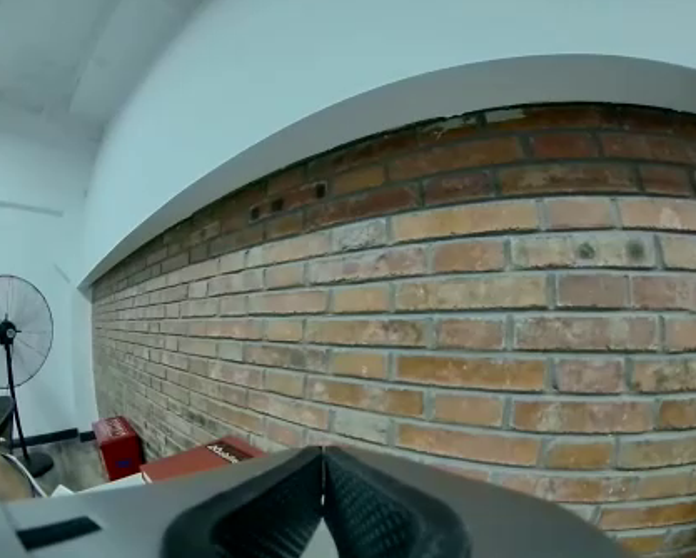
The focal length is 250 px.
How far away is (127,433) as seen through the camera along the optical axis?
0.808 metres

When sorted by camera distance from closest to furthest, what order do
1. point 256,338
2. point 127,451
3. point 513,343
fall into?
point 513,343
point 256,338
point 127,451

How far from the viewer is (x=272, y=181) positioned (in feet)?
1.926

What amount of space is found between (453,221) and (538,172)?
15.5 cm

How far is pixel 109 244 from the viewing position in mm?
902

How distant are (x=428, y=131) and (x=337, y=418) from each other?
548 mm

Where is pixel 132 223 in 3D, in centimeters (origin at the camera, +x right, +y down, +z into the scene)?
(-76.2, -22.5, 72.8)

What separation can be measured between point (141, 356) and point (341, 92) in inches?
47.74

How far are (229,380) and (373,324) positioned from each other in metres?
0.416

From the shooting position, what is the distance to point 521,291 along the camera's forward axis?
32.4cm

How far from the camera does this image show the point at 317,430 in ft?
1.432

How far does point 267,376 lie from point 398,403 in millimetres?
294

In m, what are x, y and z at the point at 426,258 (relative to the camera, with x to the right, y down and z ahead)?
(0.125, -0.034, 0.398)

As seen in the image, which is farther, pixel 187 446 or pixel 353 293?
pixel 187 446

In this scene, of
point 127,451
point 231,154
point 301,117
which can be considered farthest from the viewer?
point 127,451

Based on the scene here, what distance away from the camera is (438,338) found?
0.369 metres

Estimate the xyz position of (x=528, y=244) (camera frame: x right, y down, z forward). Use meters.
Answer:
(0.260, -0.055, 0.329)

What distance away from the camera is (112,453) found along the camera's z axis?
0.714 meters

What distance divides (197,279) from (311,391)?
50.5 cm

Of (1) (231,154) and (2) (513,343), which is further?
(1) (231,154)

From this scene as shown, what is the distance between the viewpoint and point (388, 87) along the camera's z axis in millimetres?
316

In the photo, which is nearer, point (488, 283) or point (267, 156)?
point (488, 283)

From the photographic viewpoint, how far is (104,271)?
1.203m
